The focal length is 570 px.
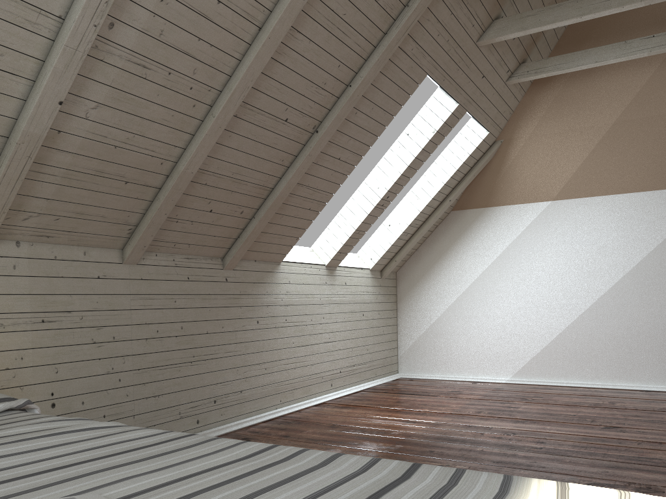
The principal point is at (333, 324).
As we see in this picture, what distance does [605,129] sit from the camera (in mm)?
3563

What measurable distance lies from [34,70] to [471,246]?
131 inches

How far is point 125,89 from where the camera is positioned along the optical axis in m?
1.73

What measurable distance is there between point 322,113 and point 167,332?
1.16 meters

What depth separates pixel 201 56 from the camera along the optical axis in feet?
5.98

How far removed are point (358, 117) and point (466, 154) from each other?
1.40m

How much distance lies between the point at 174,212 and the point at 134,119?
507 mm

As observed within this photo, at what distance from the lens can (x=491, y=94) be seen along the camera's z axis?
10.9 feet

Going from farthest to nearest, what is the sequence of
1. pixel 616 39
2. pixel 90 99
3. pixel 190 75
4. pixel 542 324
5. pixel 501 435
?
1. pixel 542 324
2. pixel 616 39
3. pixel 501 435
4. pixel 190 75
5. pixel 90 99

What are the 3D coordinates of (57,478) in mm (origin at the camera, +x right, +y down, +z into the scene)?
(-265, 149, 551)

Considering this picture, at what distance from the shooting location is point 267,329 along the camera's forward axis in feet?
10.2

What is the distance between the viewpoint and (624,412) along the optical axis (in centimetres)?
303

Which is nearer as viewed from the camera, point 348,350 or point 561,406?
point 561,406

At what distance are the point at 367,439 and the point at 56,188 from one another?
5.26 feet

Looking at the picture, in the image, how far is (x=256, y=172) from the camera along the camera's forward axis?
2.45 metres

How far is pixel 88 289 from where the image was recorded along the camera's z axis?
214 cm

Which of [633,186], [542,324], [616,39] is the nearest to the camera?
[616,39]

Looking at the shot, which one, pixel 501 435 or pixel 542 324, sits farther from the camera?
pixel 542 324

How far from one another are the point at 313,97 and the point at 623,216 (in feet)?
8.12

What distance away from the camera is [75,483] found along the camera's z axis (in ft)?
1.76

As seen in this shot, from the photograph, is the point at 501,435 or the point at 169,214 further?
the point at 501,435

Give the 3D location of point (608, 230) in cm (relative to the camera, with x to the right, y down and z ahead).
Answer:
(184, -63, 382)

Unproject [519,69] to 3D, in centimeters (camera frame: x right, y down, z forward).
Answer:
(107, -146, 327)
